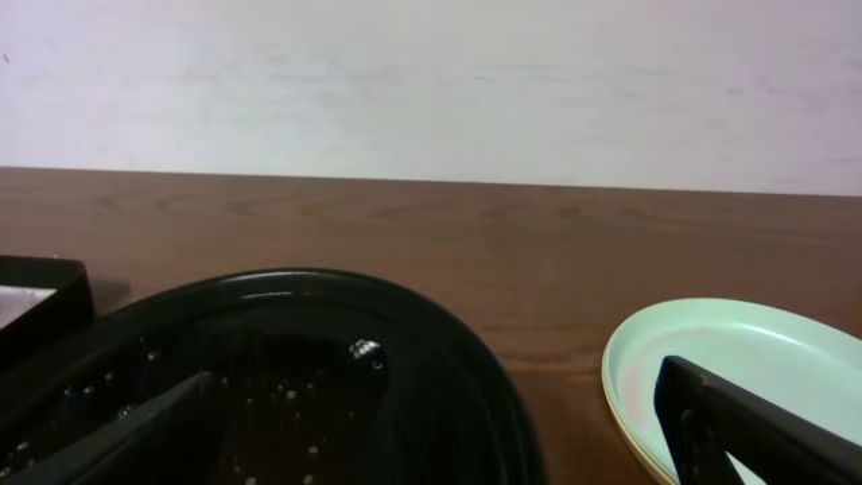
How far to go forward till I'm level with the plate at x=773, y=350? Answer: roughly 18.4 cm
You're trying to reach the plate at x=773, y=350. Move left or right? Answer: right
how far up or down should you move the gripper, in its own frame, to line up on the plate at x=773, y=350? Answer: 13.3 cm down
